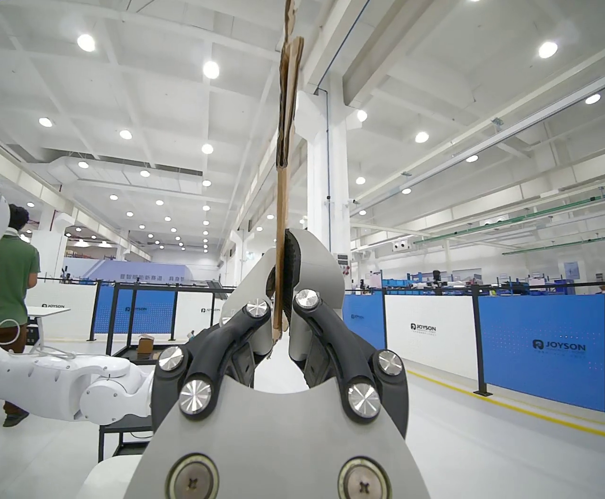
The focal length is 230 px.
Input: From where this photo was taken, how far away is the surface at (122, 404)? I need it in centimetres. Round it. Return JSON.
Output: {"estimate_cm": 38}
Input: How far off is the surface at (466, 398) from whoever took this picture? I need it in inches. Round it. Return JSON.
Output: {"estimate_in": 81}
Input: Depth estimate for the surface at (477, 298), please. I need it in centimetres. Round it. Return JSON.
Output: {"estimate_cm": 240}
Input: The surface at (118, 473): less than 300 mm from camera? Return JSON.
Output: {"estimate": false}
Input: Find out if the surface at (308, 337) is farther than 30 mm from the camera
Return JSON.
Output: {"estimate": true}
